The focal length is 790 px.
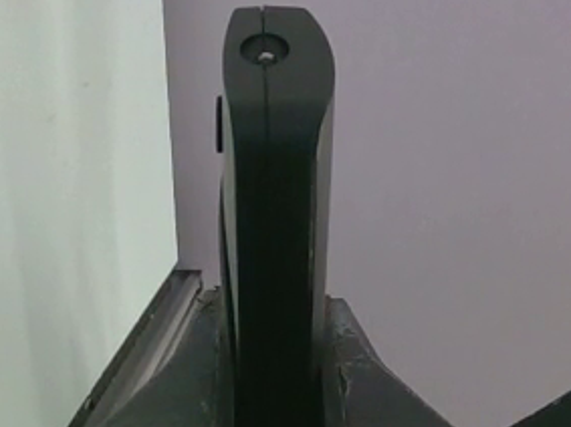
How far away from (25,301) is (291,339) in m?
0.304

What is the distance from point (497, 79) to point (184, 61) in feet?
0.963

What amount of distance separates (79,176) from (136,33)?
0.542ft

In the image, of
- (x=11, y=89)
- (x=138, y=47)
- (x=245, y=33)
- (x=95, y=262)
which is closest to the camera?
(x=245, y=33)

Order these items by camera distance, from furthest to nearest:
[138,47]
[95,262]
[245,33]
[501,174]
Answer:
[501,174], [138,47], [95,262], [245,33]

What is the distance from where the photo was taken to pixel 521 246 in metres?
0.773

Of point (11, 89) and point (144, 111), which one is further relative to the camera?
point (144, 111)

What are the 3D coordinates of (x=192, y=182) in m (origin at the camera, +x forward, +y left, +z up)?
(0.774, 0.091, 0.031)

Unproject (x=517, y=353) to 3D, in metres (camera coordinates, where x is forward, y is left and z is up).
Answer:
(0.803, -0.236, -0.143)

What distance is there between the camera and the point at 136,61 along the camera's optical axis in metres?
0.581

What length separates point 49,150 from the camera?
41.3 cm

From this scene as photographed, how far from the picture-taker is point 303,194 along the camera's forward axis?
0.095 metres

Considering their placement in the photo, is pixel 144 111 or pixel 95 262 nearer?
pixel 95 262

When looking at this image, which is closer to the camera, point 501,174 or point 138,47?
point 138,47

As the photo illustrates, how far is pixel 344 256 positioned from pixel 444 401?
191mm

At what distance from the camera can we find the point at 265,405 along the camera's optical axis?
0.364ft

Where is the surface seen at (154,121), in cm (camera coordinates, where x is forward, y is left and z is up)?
(63.1, 10.5, 7.4)

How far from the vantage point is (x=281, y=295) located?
0.102 metres

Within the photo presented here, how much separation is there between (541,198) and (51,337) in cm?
51.1

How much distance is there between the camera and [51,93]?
16.22 inches

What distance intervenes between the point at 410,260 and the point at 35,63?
18.94 inches

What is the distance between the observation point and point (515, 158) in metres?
0.749

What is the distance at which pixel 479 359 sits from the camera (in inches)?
31.80
